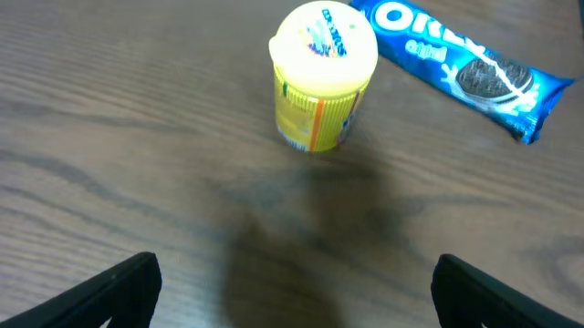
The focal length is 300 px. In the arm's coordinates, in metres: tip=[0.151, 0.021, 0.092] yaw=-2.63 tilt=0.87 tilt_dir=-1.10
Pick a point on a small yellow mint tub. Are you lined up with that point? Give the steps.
Small yellow mint tub: at (323, 44)
Spot straight below the gripper: (284, 280)
Offset right in the image ~ 0.015 m
Offset up in the image ~ 0.106 m
Image right, in the arm's axes = (cos(yaw), sin(yaw)) = (cos(-2.63), sin(-2.63)) = (-0.872, -0.490)
Image up, in the arm's axes = (-sin(yaw), cos(yaw)) = (0.490, -0.872)
Move = offset right * image right + offset up * image up = 0.015 * (-0.872, -0.490) + 0.106 * (0.490, -0.872) = (0.039, -0.100) m
New position = tip + move = (0.151, 0.021) + (0.039, -0.100) = (0.190, -0.079) m
Length of the move = sqrt(0.039**2 + (-0.100)**2) = 0.107 m
Lined up (within 0.02 m)? 0.107 >= 0.02, so no
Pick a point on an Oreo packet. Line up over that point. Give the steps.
Oreo packet: at (514, 92)
Spot straight below the gripper: (284, 280)
Offset right in the image ~ 0.162 m
Offset up in the image ~ 0.126 m
Image right, in the arm's axes = (cos(yaw), sin(yaw)) = (cos(-2.63), sin(-2.63)) = (-0.872, -0.490)
Image up, in the arm's axes = (-sin(yaw), cos(yaw)) = (0.490, -0.872)
Move = offset right * image right + offset up * image up = 0.162 * (-0.872, -0.490) + 0.126 * (0.490, -0.872) = (-0.080, -0.189) m
New position = tip + move = (0.151, 0.021) + (-0.080, -0.189) = (0.071, -0.168) m
Length of the move = sqrt((-0.080)**2 + (-0.189)**2) = 0.205 m
Already lined up (within 0.02 m)? 0.205 >= 0.02, so no
